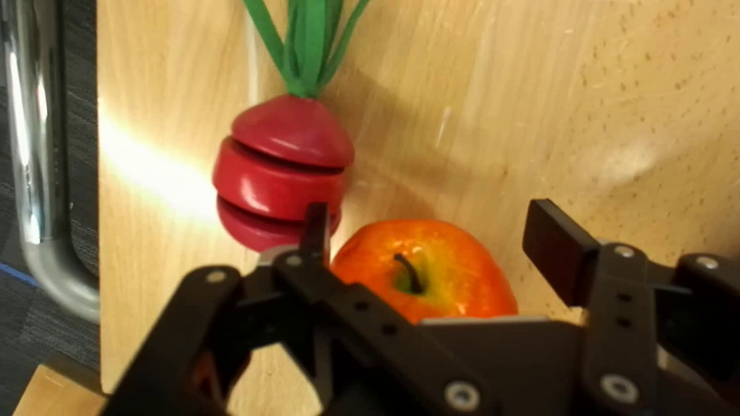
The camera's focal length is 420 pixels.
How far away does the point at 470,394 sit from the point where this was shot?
6.6 cm
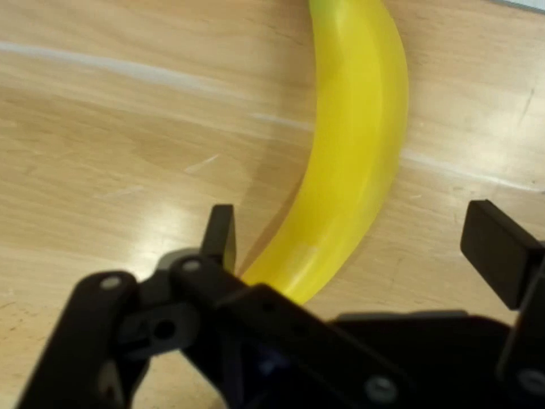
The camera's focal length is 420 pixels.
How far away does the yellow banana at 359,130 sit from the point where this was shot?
15.4 cm
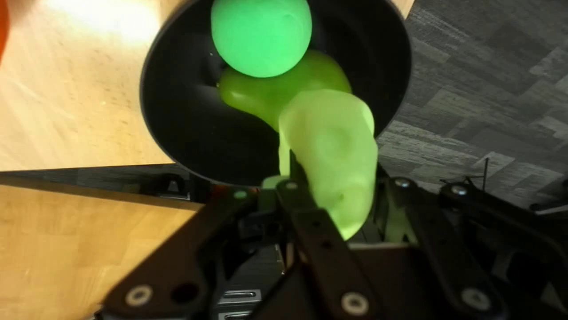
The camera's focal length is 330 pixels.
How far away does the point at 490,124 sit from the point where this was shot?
150.8 cm
